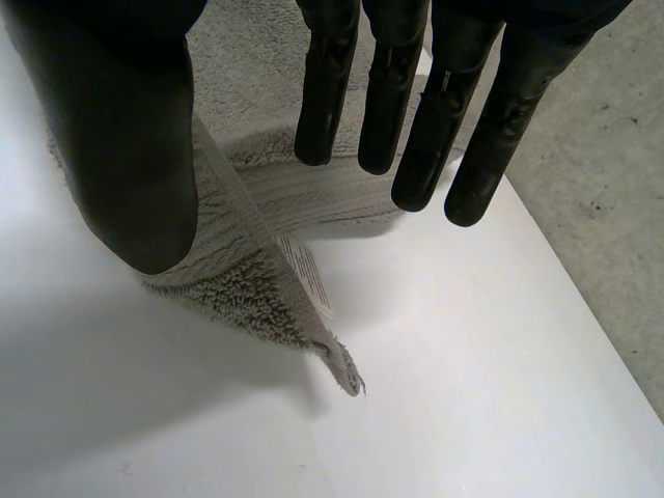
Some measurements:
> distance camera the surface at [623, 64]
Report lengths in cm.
52.6 cm.
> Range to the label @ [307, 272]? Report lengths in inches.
8.4 in.
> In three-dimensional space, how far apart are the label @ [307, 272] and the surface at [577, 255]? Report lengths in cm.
50.9 cm.
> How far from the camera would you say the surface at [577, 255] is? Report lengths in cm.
57.1 cm.
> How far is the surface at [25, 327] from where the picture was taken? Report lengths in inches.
4.6 in.
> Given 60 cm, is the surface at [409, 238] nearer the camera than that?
Yes.
